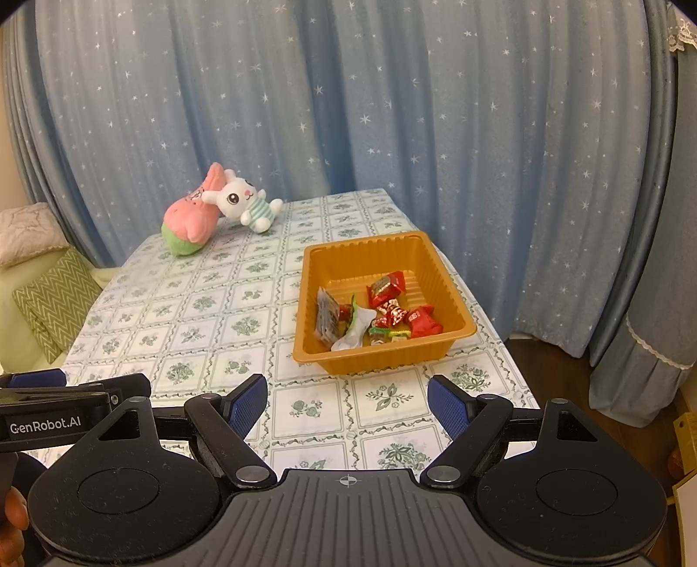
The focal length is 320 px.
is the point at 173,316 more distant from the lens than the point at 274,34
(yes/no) No
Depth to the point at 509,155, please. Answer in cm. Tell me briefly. Around 80 centimetres.
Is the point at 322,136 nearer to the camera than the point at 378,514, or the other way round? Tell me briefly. The point at 378,514.
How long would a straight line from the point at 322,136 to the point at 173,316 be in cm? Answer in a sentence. That's roughly 65 centimetres.
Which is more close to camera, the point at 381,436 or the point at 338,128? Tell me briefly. Should be the point at 381,436.
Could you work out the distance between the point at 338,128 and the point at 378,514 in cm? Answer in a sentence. It comes to 103 centimetres.
